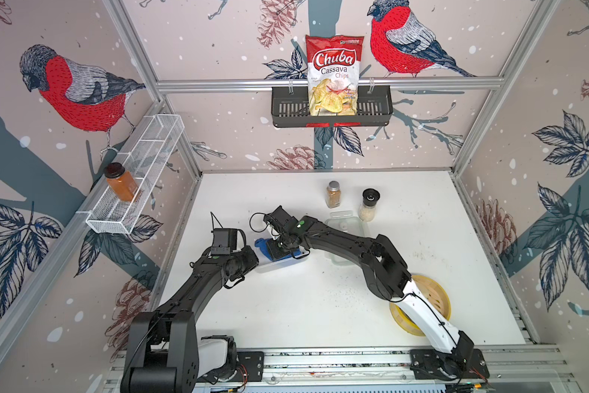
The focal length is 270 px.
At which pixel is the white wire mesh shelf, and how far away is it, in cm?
(144, 155), 85.3 cm
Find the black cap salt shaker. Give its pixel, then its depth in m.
(370, 196), 0.988 m
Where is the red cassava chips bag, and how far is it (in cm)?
(333, 62), 86.5 cm
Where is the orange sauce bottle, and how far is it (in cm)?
(120, 183), 67.2 cm
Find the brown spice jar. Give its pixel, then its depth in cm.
(333, 193), 104.0 cm
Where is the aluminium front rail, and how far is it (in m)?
(553, 360), 0.765 m
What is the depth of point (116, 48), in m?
0.787
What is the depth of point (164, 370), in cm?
41.4
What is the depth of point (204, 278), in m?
0.565
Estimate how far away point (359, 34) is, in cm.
87.2
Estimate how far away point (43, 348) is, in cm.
58.2
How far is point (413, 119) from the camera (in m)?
1.123
